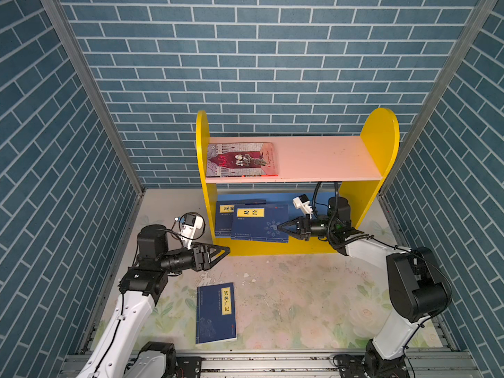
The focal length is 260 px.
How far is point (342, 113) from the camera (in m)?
0.987
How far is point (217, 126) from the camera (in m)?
1.029
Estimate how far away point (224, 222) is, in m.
0.908
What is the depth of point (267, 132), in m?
1.048
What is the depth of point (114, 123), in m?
1.020
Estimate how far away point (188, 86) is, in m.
0.911
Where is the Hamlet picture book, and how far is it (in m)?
(232, 159), 0.738 m
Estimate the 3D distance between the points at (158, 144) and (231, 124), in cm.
33.3
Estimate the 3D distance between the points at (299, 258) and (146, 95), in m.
0.840
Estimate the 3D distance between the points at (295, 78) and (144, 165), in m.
0.763
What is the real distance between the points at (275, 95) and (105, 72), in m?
0.591
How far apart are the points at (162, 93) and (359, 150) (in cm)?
71.7
